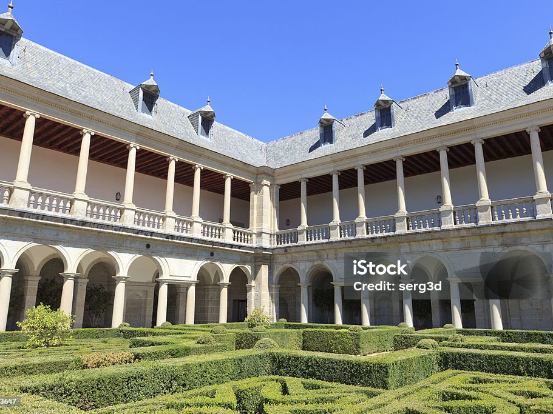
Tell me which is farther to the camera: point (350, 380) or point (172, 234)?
point (172, 234)

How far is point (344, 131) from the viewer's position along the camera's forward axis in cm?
2624

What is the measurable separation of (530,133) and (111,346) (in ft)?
59.8

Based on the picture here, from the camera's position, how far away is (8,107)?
17012mm

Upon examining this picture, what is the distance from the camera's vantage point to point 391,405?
20.5ft

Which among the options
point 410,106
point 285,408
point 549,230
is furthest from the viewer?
point 410,106

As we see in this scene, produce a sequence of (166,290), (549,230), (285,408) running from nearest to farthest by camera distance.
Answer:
1. (285,408)
2. (549,230)
3. (166,290)

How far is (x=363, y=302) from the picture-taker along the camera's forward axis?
21.1 meters

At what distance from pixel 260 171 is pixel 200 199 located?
5.41 m

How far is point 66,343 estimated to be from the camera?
13.2m

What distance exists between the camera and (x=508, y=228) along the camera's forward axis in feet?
55.5

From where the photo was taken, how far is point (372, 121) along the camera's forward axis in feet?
82.6

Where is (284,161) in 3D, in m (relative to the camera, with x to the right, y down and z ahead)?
(0.53, -3.03, 27.68)

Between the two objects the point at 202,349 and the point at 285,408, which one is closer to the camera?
the point at 285,408

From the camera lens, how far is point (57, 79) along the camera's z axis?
1933cm

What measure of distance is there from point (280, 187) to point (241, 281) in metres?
7.56

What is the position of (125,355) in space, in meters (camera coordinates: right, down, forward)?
(-3.56, 3.50, 9.87)

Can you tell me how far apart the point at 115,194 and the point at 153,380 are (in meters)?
18.1

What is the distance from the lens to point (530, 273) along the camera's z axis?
18684 mm

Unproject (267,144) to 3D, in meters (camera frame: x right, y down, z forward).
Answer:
(-0.69, -4.75, 31.63)

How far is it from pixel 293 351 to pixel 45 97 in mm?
14793

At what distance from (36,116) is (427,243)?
58.3 ft

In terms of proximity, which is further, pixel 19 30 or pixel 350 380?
pixel 19 30
